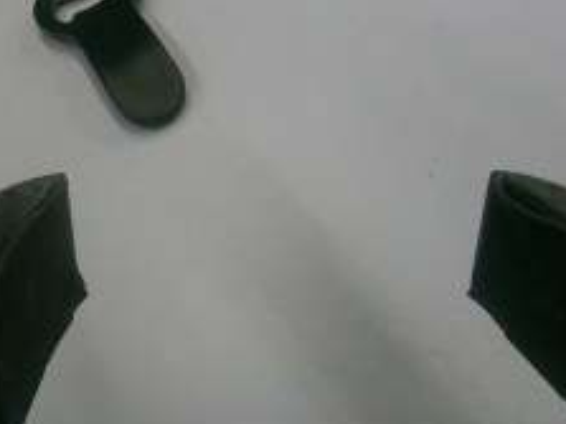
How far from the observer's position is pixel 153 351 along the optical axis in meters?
0.155

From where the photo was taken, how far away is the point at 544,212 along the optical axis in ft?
0.286

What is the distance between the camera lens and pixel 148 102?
19.0cm

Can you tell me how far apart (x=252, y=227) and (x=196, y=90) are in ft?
0.197

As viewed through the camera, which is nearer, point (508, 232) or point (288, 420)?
point (508, 232)

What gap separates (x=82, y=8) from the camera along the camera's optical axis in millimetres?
224

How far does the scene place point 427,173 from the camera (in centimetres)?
17.1

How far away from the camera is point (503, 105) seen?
0.590 feet

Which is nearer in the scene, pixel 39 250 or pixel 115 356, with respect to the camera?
pixel 39 250

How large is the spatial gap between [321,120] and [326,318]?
0.067m

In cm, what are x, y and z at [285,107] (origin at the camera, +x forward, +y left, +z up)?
(18.9, 0.0, 3.5)

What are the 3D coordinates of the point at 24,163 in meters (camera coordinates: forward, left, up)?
(0.192, 0.094, 0.017)

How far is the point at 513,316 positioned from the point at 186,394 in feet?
0.295

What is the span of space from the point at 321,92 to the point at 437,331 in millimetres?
88

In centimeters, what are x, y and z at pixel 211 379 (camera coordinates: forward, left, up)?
(14.9, 2.0, -4.6)

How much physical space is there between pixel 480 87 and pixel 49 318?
0.152 metres

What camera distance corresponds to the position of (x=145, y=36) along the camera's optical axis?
0.200 meters

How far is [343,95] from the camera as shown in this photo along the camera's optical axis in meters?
0.189

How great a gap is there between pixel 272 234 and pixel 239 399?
49 mm

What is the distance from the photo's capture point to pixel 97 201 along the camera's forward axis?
0.181 metres

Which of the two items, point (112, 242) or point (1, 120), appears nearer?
point (112, 242)

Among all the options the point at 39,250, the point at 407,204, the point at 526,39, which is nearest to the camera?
the point at 39,250

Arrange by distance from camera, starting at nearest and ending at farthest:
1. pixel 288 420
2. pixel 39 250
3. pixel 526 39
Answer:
pixel 39 250
pixel 288 420
pixel 526 39
